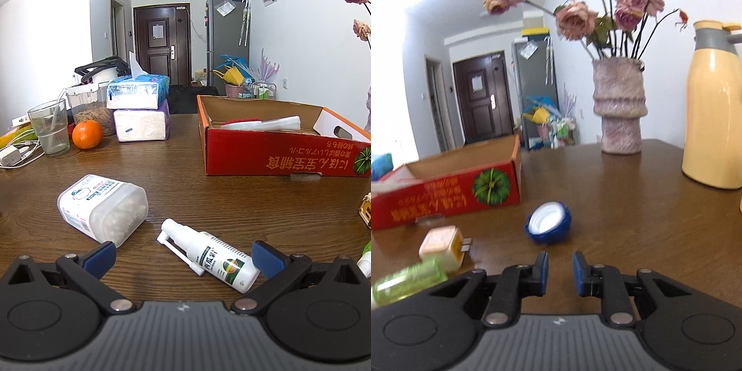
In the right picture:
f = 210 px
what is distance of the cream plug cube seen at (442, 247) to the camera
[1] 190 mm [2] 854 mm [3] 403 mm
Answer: 1
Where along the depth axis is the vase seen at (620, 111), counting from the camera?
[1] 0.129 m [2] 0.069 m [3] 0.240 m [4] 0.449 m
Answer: 4
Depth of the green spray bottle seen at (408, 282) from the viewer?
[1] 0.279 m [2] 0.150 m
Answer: 2
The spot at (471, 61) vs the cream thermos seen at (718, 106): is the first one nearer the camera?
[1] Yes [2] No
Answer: 2
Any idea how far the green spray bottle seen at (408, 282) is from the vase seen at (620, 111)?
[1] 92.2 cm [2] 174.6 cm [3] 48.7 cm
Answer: 3
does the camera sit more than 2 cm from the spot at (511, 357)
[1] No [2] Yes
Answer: 2
